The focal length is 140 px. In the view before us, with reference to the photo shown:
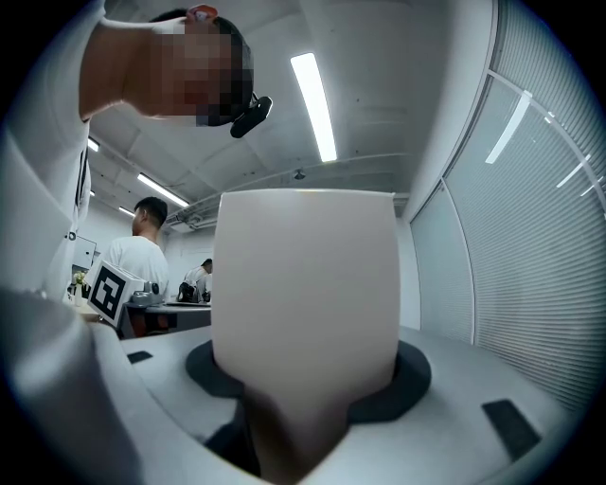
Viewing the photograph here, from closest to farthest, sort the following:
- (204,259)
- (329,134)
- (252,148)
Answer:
(329,134), (252,148), (204,259)

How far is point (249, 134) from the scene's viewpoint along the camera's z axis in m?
2.148

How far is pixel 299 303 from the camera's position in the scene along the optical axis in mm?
63

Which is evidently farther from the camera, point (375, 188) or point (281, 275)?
point (375, 188)

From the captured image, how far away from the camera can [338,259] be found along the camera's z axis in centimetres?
6.5

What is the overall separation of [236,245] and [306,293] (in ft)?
0.134

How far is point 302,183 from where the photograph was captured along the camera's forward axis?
292.0 cm

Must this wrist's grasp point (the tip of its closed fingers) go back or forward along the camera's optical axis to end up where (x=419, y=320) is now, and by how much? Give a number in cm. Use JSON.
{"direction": "forward", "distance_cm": 154.1}

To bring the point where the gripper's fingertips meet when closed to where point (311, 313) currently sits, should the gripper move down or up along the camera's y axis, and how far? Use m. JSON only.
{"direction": "up", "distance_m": 0.020}

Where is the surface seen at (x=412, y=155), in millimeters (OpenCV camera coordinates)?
(1649, -1343, 1672)

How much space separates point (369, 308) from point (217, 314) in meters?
0.076

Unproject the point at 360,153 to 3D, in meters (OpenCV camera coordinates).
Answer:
(1.093, -1.759, 2.430)

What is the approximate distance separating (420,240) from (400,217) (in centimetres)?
83.6

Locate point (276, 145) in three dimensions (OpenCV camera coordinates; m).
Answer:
(-0.536, -1.908, 2.433)

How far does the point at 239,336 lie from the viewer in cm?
6.1

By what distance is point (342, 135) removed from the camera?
2121 mm

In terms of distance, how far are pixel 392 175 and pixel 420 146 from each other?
4.274 feet

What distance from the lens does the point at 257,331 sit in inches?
2.43

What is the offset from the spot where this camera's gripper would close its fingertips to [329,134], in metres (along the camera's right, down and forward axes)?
(0.291, -1.277, 1.248)

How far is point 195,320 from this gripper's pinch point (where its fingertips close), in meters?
0.145

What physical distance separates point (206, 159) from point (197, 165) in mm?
329

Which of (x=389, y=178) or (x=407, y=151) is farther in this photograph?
(x=389, y=178)

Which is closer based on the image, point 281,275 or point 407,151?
point 281,275

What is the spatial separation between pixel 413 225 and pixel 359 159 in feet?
5.140

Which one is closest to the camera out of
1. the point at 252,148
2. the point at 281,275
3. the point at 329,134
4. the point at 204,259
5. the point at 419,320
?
the point at 281,275

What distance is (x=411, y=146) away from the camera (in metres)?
1.616

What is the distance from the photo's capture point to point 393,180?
2.596 m
